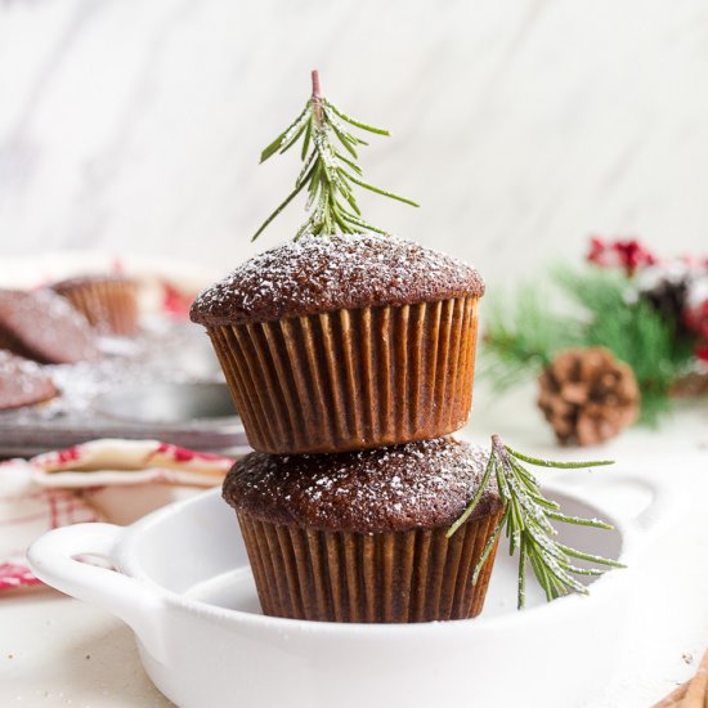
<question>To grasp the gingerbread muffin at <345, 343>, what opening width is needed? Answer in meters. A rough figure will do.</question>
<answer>I'd say 0.07 meters.</answer>
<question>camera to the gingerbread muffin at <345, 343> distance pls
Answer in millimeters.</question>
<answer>382 millimeters, roughly.</answer>
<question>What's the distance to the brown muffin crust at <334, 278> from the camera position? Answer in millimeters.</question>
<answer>Approximately 373 millimeters.</answer>
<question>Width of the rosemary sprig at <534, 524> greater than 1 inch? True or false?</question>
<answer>true</answer>
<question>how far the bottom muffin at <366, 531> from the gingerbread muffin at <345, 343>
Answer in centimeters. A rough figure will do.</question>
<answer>Roughly 5 centimeters.</answer>
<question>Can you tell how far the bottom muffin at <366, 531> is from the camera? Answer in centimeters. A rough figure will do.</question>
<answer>37 centimeters.</answer>
